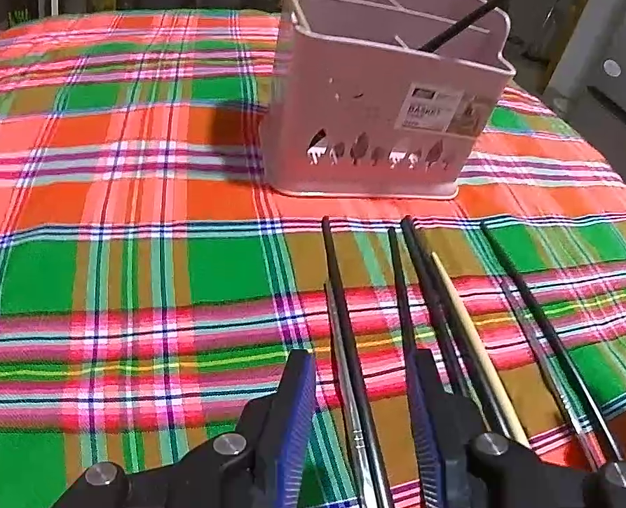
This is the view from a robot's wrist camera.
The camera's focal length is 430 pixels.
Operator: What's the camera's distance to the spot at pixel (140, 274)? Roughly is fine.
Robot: About 22 cm.
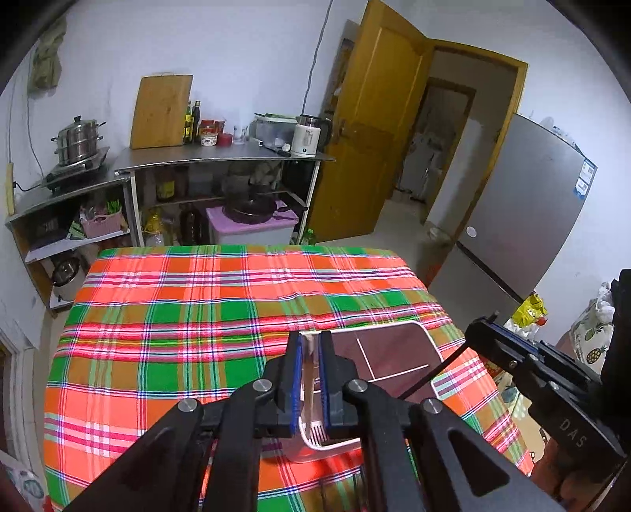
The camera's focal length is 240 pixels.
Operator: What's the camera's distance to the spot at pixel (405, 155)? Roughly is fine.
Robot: About 304 cm.
